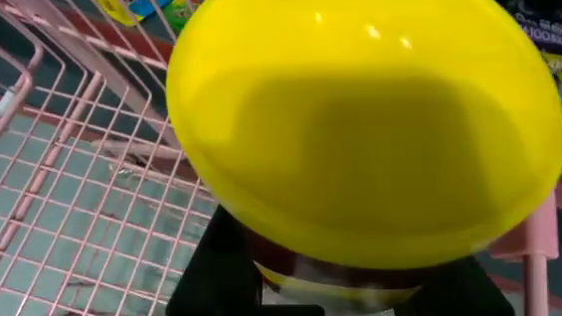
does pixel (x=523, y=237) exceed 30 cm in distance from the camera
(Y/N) N.
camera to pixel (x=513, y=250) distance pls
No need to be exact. Its depth is about 16 cm.
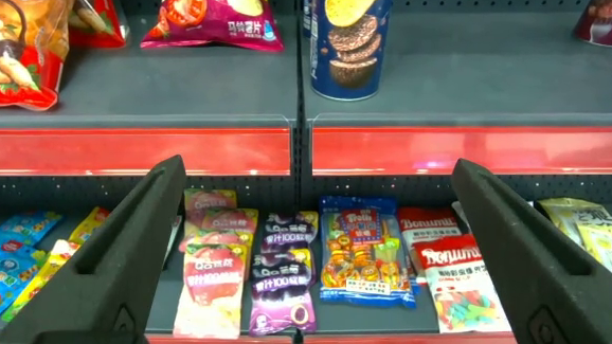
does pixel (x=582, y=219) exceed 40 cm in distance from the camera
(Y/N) Y.
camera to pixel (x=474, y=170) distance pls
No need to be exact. Its depth is about 11 cm.
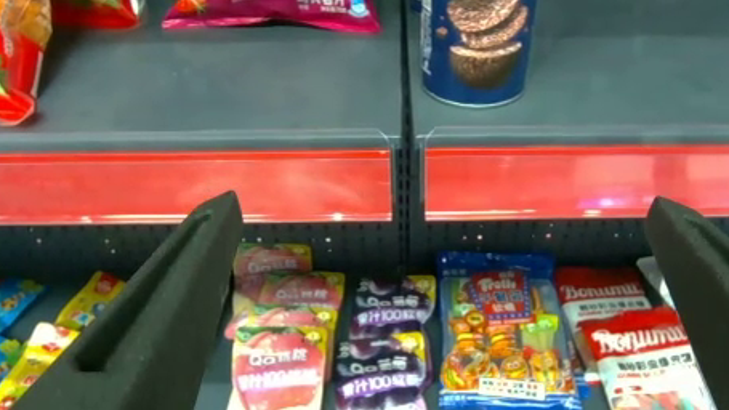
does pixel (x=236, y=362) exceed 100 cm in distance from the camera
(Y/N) N.
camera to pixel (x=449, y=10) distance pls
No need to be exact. Its depth is about 29 cm.
